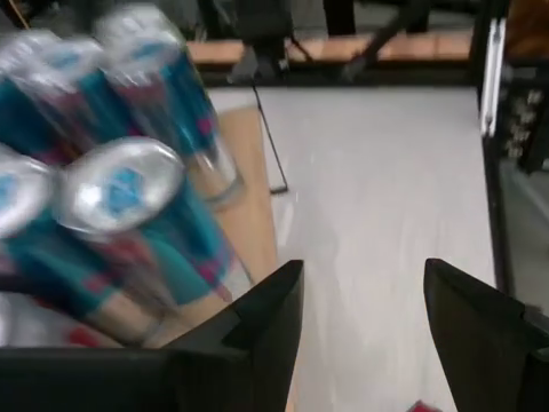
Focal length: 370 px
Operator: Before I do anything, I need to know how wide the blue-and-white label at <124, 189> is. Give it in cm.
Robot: About 1.6 cm.
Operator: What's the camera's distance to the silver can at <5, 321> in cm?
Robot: About 13.7 cm.
